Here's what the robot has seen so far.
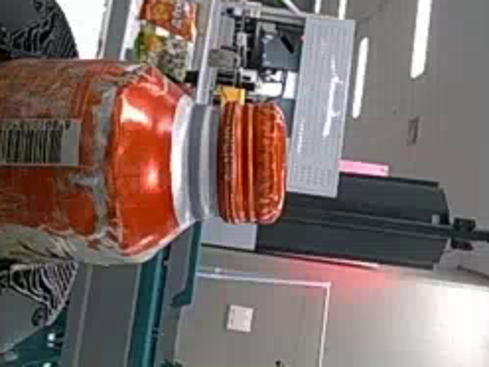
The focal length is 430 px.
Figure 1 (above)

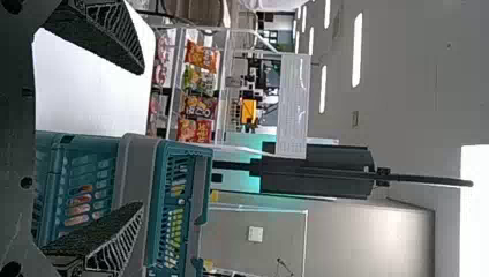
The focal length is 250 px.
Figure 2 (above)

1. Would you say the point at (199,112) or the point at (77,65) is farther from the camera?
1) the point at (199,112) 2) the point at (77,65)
1
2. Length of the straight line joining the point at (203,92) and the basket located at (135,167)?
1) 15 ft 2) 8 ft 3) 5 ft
3
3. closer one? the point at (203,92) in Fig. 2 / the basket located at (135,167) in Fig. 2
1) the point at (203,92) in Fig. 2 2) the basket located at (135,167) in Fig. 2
2
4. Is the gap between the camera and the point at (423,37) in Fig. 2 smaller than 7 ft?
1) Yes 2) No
2
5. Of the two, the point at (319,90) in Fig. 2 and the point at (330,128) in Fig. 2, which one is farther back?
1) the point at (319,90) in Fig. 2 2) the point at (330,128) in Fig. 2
1
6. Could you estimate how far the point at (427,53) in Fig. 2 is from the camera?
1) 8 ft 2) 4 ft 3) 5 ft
1
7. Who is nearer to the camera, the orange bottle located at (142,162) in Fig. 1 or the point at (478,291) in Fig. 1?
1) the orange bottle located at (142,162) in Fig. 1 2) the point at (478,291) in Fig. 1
1
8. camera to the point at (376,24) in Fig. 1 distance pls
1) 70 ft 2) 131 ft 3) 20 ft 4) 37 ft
3
